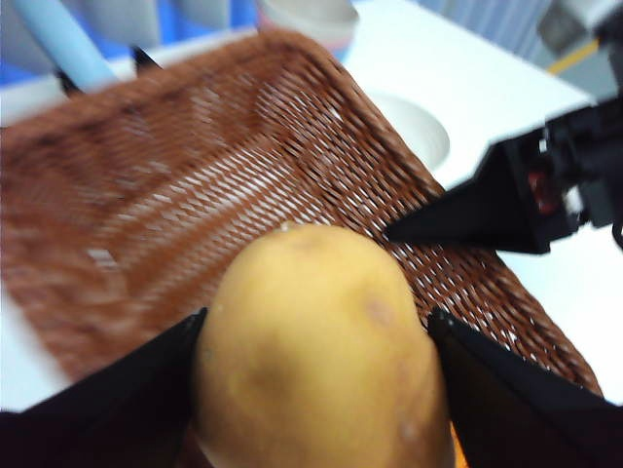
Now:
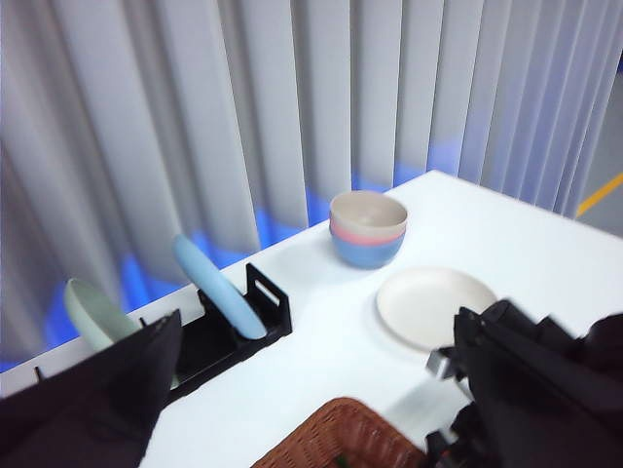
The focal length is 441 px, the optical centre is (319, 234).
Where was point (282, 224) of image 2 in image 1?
[193, 20]
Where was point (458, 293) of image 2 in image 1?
[404, 125]
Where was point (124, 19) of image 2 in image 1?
out of view
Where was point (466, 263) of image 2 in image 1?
[417, 94]
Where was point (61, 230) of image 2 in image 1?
out of view
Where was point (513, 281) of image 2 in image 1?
[466, 119]
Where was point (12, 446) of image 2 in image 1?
on the gripper
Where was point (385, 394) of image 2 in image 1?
hidden
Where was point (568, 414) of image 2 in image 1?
on the gripper
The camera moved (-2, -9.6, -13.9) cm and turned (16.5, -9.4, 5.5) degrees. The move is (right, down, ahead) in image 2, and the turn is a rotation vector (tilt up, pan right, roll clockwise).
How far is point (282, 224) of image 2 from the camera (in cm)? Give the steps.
Same point in image 1: (193, 20)
Lens distortion: small
Without the rotation = (193, 20) rotated by (-16.5, 9.4, -5.5) degrees = (264, 173)
Shift in y = 173 - 224 = -51 px
Pixels from centre = 173 - 234 = -61 px
Depth = (focal length * move down - pixels from centre * move ahead) / shift = (441 * (-9.6) - (-61) * (-13.9)) / (-51) = (-4233.6 - 847.9) / (-51) = -5081.5 / (-51) = 99.6 cm
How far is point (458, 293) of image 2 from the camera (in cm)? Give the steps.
Same point in image 1: (404, 125)
Lens distortion: small
Without the rotation = (404, 125) rotated by (-16.5, 9.4, -5.5) degrees = (473, 241)
Shift in y = 241 - 293 = -52 px
Pixels from centre = 241 - 234 = 7 px
Depth = (focal length * move down - pixels from centre * move ahead) / shift = (441 * (-9.6) - 7 * (-13.9)) / (-52) = (-4233.6 - (-97.3)) / (-52) = -4136.3 / (-52) = 79.5 cm
